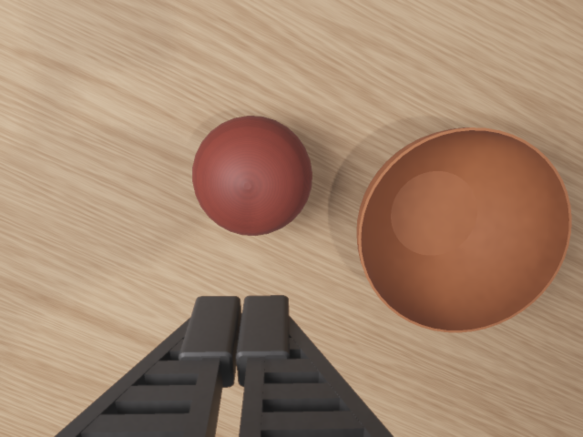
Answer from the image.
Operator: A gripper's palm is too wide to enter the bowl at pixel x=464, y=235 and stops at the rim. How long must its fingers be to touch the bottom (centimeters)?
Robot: 5.2
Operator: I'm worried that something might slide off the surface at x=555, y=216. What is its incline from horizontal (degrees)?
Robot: 83
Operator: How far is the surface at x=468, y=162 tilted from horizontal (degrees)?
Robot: 45
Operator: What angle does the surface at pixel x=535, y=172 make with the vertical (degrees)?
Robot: 14
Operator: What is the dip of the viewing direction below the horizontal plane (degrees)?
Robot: 77
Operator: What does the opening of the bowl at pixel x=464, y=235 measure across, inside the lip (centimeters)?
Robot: 11.0
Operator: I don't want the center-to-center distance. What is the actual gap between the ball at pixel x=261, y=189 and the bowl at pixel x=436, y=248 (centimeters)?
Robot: 2.9
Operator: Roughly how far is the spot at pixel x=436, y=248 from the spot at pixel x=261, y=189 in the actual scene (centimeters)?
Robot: 13.6
